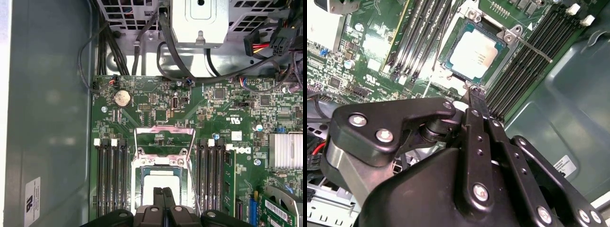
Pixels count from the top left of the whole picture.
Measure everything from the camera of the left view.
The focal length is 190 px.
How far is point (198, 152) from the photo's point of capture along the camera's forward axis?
23.4 centimetres

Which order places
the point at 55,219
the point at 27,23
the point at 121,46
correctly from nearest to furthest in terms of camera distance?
the point at 27,23 → the point at 55,219 → the point at 121,46

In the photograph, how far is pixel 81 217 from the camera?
0.222m

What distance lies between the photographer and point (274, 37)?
0.522 feet

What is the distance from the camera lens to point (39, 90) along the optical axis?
133 mm

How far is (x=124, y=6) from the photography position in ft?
0.650

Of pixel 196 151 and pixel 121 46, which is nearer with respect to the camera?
pixel 196 151

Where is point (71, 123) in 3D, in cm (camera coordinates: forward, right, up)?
(18.9, -8.1, -0.8)

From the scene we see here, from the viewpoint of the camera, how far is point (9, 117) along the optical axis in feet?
0.342

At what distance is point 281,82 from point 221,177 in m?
0.137

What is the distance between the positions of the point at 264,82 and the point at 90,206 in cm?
27.2

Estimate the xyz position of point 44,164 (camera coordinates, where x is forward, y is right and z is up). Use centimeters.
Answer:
(14.1, -8.2, -3.7)

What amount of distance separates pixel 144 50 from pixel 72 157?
0.537 feet

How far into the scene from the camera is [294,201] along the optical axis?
16.9 centimetres

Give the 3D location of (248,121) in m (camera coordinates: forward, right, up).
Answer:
(0.236, 0.123, -0.008)

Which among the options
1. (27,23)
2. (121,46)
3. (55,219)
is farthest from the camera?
(121,46)

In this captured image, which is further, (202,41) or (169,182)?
(169,182)

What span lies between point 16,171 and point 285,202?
227 mm

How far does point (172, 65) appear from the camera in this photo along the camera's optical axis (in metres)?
0.253

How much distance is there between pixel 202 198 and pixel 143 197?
73mm

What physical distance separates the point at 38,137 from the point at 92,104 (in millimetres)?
112

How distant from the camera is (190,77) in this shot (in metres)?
0.211
